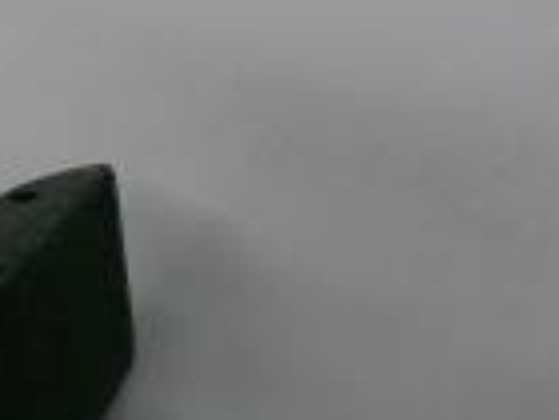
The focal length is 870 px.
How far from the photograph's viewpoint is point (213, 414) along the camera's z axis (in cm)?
10.8

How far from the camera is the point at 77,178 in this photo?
89 mm

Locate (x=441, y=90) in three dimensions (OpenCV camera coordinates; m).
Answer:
(0.023, -0.017, 0.123)

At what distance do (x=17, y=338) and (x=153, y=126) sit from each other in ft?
0.186

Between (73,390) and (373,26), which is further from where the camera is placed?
(373,26)

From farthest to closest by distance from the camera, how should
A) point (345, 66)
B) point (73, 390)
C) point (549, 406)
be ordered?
1. point (345, 66)
2. point (549, 406)
3. point (73, 390)

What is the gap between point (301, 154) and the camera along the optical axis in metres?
0.121

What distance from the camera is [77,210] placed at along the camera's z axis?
0.083 m

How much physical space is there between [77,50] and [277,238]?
0.043 meters

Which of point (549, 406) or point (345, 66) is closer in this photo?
point (549, 406)

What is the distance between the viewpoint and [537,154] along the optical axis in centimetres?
11.7

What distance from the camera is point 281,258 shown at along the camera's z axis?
11.5 cm

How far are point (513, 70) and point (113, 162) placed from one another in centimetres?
5.8

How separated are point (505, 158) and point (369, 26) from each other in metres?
0.029

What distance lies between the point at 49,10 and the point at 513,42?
0.229 feet

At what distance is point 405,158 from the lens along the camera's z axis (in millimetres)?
119

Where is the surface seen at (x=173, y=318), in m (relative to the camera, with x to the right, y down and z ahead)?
(-0.013, 0.014, 0.113)

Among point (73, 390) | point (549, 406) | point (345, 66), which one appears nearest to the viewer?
point (73, 390)

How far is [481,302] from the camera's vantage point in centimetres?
10.9

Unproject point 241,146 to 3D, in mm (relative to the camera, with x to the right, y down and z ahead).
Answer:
(-5, -9, 122)

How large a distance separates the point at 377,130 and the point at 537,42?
0.092ft

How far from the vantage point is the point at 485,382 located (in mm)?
105
